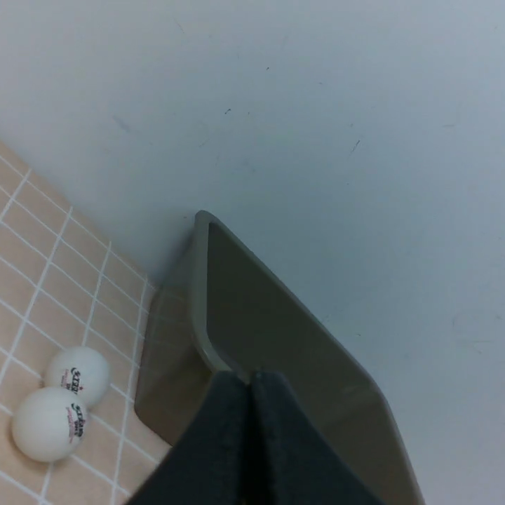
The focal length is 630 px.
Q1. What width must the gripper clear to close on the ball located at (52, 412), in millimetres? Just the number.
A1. 37

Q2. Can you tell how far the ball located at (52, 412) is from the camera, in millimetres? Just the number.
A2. 337

